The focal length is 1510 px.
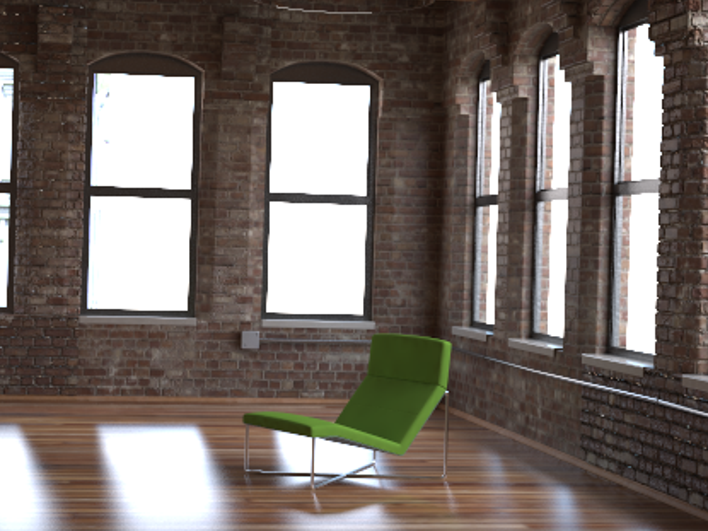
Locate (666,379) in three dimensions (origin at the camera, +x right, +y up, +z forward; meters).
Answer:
(1.66, -0.61, 8.12)

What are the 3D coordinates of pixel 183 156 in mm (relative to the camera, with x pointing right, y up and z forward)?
(-1414, 904, 12458)

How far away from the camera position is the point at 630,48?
9.22 m

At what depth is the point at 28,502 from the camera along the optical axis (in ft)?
24.1

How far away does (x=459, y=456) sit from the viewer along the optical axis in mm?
9558

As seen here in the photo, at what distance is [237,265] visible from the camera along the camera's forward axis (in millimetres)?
12385

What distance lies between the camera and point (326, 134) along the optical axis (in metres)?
12.7

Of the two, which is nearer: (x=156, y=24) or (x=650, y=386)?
(x=650, y=386)

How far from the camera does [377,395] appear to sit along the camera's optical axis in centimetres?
879

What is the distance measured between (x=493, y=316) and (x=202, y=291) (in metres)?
2.43

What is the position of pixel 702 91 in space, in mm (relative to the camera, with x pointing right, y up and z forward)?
(1805, 904, 7919)

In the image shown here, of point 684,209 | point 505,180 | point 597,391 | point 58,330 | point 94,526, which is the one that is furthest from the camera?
point 58,330

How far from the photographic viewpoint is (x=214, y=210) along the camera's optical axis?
40.5ft

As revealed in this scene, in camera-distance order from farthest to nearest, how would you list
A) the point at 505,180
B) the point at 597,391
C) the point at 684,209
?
the point at 505,180 > the point at 597,391 > the point at 684,209

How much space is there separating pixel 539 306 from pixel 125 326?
3526 mm

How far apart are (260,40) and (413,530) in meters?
6.27

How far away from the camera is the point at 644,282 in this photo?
8.86m

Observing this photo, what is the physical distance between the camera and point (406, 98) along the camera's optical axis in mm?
12619

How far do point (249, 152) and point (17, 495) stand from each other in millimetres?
5365

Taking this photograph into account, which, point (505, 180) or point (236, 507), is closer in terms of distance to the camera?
point (236, 507)

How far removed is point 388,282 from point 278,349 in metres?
1.08

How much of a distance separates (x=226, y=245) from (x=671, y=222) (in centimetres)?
508

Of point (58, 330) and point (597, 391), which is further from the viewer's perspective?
point (58, 330)
